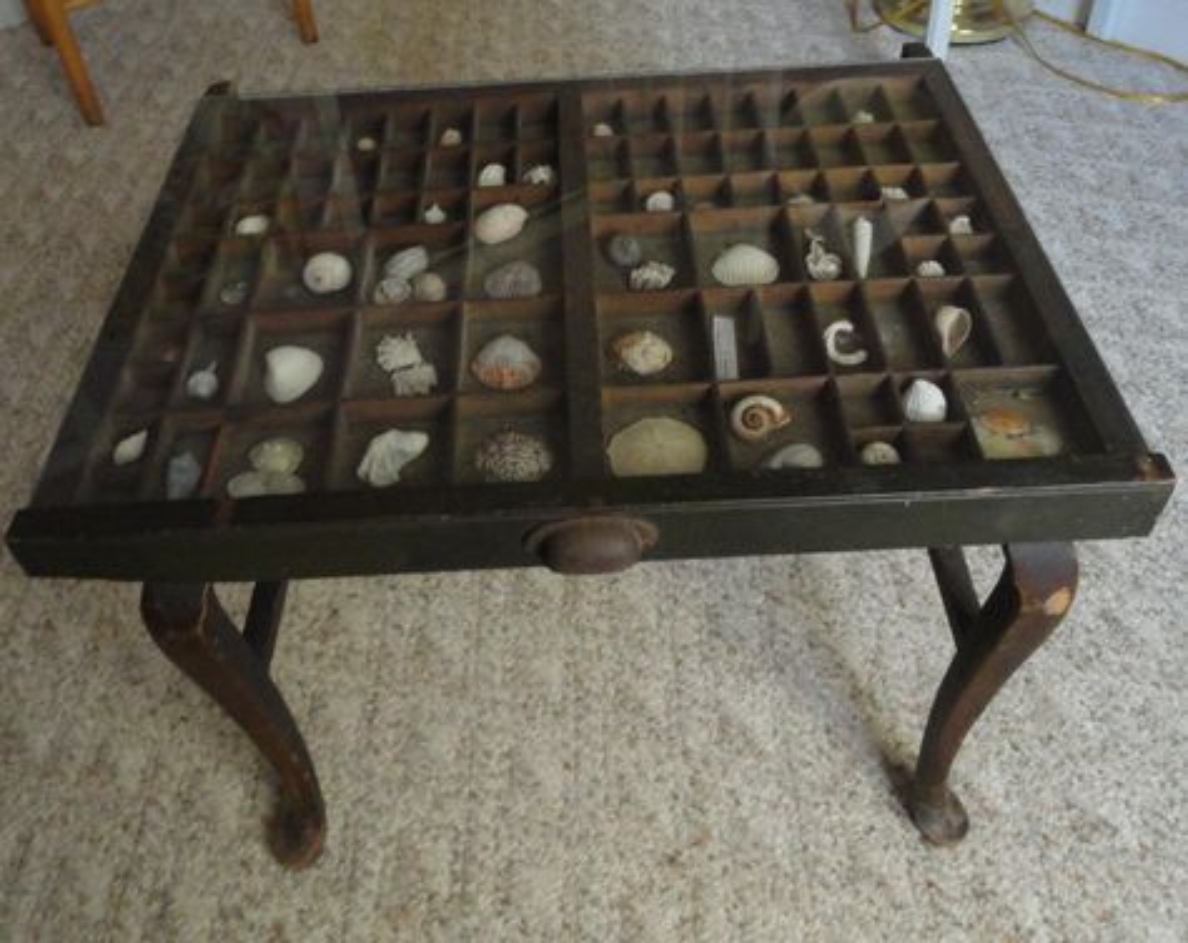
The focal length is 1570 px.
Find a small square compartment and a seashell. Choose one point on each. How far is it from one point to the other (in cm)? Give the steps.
Small square compartment: pixel (665, 327), depth ≈ 129.9 cm
Seashell: pixel (657, 447), depth ≈ 119.1 cm
Offset in the image plane ≈ 10.2 cm
Depth offset = 129.9 − 119.1 = 10.8 cm
Total distance = √(offset in the image plane² + depth offset²) = √(10.2² + 10.8²) = 14.9 cm
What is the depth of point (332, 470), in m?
1.199
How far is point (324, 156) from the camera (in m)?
1.510
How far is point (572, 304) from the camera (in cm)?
128.9
